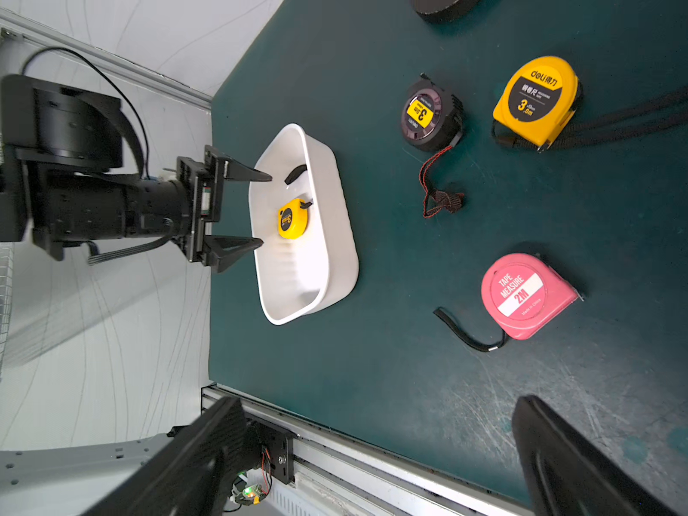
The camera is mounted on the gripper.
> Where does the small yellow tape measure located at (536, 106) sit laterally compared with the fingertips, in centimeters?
I'd say 13.0 cm to the right.
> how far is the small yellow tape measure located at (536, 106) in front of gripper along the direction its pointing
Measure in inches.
I'd say 7.6 in.
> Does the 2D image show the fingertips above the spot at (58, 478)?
Yes.
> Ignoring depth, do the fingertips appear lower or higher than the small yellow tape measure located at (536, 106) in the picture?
In the picture, the fingertips appear lower than the small yellow tape measure located at (536, 106).
